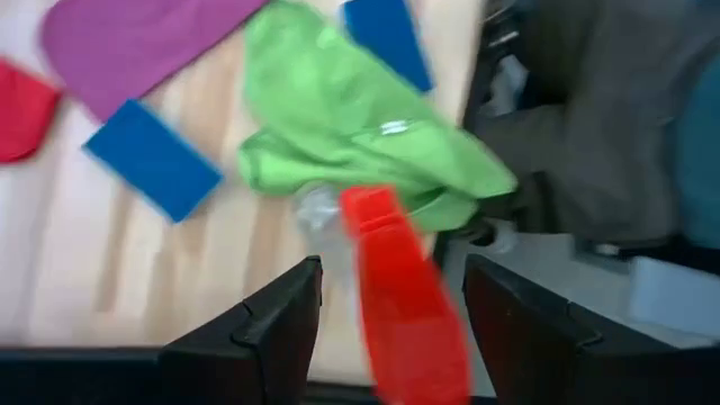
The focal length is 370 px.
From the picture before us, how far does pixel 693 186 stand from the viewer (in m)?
0.556

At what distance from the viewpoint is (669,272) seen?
0.519 m

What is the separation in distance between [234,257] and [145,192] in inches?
3.92

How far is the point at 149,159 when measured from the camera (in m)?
0.327

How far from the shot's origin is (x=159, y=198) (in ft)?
1.084

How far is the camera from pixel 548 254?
3.710ft

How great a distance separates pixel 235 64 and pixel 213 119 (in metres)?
0.057

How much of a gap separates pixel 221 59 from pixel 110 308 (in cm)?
26.2

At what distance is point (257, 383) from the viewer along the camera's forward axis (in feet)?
0.186

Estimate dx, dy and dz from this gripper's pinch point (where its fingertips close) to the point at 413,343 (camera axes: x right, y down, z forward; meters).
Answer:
(0.007, 0.027, 0.013)

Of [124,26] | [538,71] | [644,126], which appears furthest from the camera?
[538,71]

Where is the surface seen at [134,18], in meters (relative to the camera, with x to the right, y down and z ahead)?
(-0.207, -0.169, 0.325)

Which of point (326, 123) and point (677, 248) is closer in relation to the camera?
point (326, 123)

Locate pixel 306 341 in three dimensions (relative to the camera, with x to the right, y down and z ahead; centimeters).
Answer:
(-1.3, 3.2, 8.6)

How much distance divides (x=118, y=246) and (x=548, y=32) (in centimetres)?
74.3

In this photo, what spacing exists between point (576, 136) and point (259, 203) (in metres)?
0.542

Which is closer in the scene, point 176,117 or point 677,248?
point 176,117

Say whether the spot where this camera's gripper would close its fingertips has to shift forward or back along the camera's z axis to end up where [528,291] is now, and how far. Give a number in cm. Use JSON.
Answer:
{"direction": "back", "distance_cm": 2.9}

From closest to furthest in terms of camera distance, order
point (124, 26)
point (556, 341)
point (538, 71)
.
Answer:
point (556, 341) < point (124, 26) < point (538, 71)

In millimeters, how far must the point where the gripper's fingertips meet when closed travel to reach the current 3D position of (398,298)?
14

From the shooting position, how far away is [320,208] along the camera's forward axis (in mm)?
353

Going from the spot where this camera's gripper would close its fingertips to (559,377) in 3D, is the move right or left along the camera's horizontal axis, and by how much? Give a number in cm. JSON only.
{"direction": "right", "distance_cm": 2.5}

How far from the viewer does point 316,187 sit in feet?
1.119

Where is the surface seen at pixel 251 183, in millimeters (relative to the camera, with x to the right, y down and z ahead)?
(-101, -20, 328)

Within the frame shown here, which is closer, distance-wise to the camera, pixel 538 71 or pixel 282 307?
pixel 282 307

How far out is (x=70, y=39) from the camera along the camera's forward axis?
12.54 inches

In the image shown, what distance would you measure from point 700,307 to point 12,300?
0.847 meters
